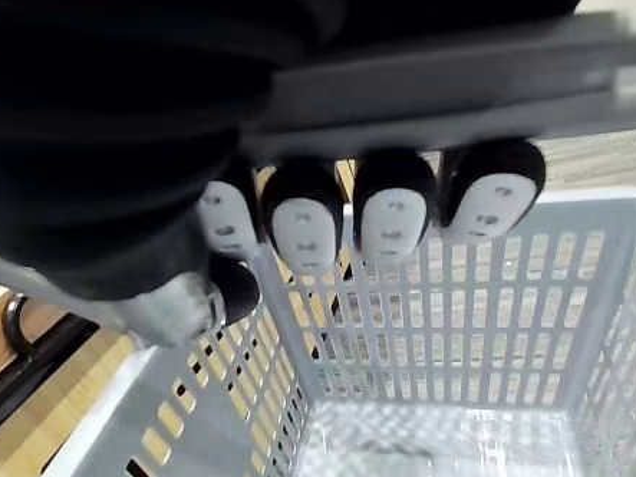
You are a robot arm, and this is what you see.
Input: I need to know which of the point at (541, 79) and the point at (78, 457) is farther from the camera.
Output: The point at (78, 457)
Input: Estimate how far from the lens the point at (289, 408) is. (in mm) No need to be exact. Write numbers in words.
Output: Three hundred forty-six millimetres
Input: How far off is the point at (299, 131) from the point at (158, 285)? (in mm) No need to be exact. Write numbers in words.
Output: Thirty-nine millimetres
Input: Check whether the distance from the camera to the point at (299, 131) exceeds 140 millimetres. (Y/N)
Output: N
